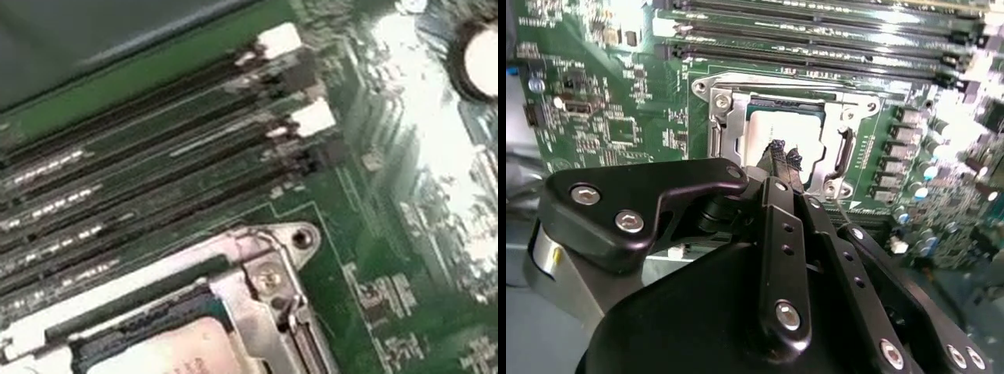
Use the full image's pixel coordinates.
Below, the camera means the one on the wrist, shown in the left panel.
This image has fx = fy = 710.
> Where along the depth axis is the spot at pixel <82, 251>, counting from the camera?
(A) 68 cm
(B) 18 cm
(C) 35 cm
B
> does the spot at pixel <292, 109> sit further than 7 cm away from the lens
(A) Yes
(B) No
A
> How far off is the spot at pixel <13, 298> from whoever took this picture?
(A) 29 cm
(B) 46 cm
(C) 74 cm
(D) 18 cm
D
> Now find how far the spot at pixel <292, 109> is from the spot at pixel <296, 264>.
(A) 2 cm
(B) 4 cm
B
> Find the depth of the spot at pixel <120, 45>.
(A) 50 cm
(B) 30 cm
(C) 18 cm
C
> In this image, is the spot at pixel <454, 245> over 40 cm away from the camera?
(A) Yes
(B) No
B
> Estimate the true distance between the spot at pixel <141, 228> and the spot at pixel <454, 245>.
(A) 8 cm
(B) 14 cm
A
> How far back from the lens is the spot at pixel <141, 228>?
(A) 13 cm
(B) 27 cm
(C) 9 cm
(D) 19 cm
D
